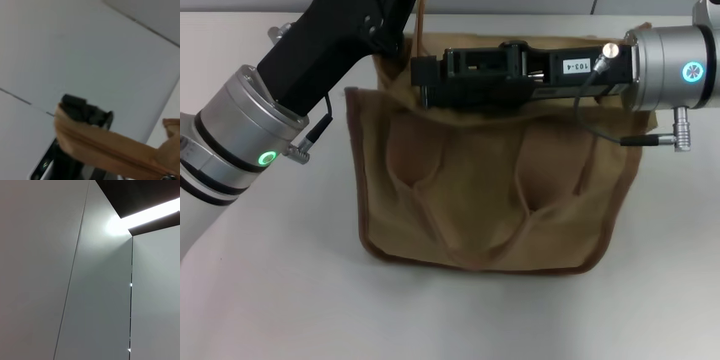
Of the bright light strip at (169, 207) and the point at (24, 330), nearest the camera position is the point at (24, 330).
For the point at (8, 338) versus the point at (167, 187), the deeper object is the point at (167, 187).
For the point at (128, 255) versus the point at (17, 260), closer to the camera is the point at (17, 260).
The depth at the point at (78, 322) is 62 cm.
The distance between the lens and the point at (59, 354) is 53 cm.
From the point at (17, 260) to the bright light strip at (169, 207) it is 231 cm.
